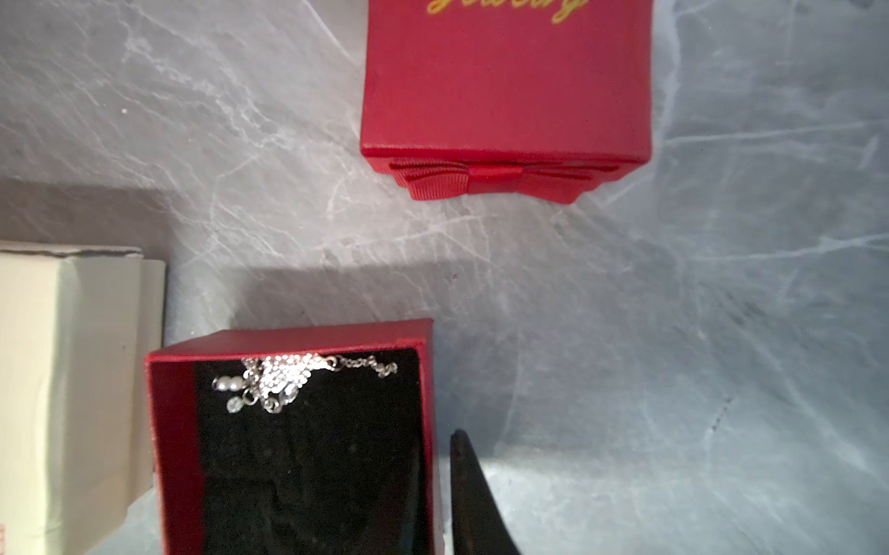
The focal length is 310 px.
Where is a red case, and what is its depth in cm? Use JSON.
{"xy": [507, 101], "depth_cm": 9.0}
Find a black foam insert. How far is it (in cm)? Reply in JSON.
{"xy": [297, 469], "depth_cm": 9.6}
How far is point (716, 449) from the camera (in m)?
0.110
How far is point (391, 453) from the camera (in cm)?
9.6
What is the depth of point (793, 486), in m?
0.109
